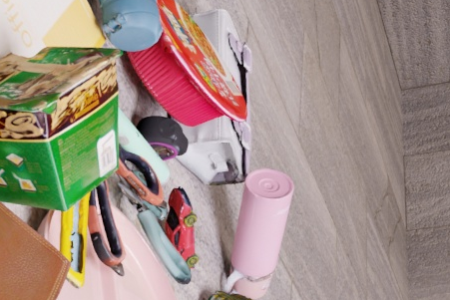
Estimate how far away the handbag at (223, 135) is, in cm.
123.4
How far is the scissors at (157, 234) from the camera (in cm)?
99.8
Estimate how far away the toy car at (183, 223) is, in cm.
109.1
